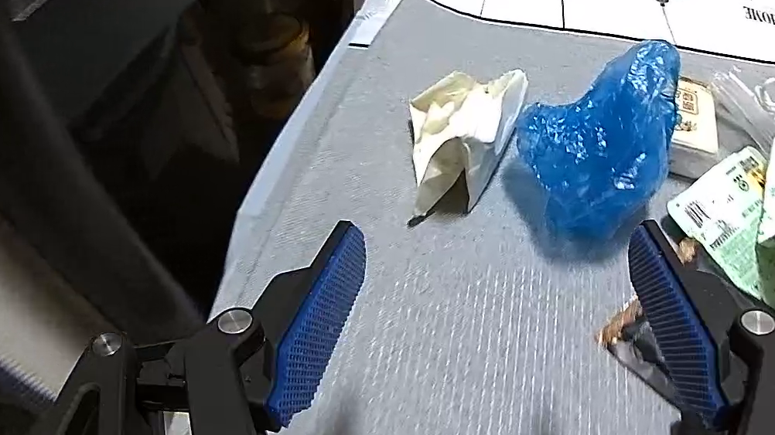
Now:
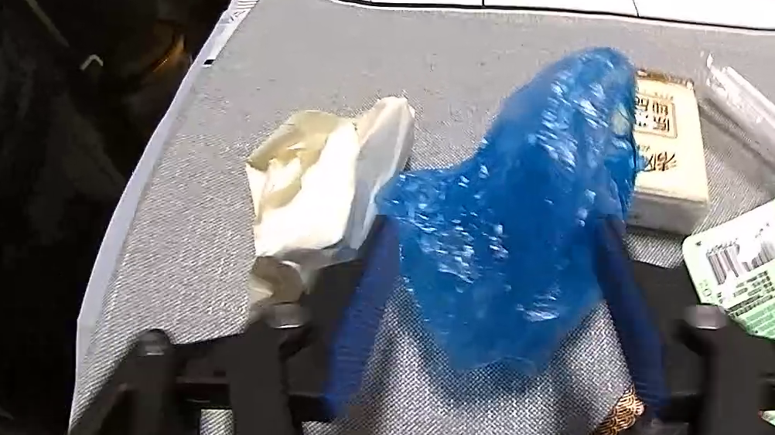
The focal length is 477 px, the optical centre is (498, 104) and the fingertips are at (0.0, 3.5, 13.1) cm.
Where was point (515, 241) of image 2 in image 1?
[610, 138]
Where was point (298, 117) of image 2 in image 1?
[453, 76]
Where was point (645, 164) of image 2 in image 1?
[678, 123]
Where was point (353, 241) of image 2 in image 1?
[496, 149]
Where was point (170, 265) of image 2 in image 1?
[348, 163]
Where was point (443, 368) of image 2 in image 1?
[545, 237]
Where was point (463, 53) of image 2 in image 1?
[552, 58]
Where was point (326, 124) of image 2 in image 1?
[468, 84]
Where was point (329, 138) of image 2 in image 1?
[468, 95]
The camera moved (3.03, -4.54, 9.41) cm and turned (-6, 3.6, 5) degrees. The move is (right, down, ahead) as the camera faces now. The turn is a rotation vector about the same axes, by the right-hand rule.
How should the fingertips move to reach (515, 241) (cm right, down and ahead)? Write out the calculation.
Same point in image 1: (610, 138)
Lens distortion: small
Corrected for the turn = (610, 138) rotated by (6, -3.6, -5) degrees = (579, 79)
Parallax in y = 79 − 241 = -162 px
Pixels from centre = 79 − 104 = -25 px
Depth = (focal length × move down − pixels from centre × move ahead) / parallax = (477 × (-4.54) − (-25) × 9.41) / (-162) = (-2165.58 − (-235.25)) / (-162) = -1930.33 / (-162) = 11.9 cm
Right of the camera = (x − centre x) × depth / focal length = (515 − 498) × 11.9 / 477 = 0.4 cm
Down from the camera = (y − centre y) × depth / focal length = (241 − 104) × 11.9 / 477 = 3.4 cm
Offset = (right, down, depth) − fingertips = (0.4, 3.4, 11.9) − (0.0, 3.5, 13.1) = (0.4, -0.1, -1.2) cm
If I closed now, would that point be between the fingertips? yes
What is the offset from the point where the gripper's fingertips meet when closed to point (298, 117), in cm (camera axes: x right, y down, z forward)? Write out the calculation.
Same point in image 1: (453, 76)
Lens distortion: too large to triangulate
Depth by eye ≈ 16.5 cm
Right of the camera ≈ -7.4 cm
Down from the camera ≈ 0.5 cm
Offset = (right, down, depth) − fingertips = (-7.4, 0.5, 16.5) − (0.0, 3.5, 13.1) = (-7.4, -3.0, 3.4) cm
If I closed now, would that point be between the fingertips? no
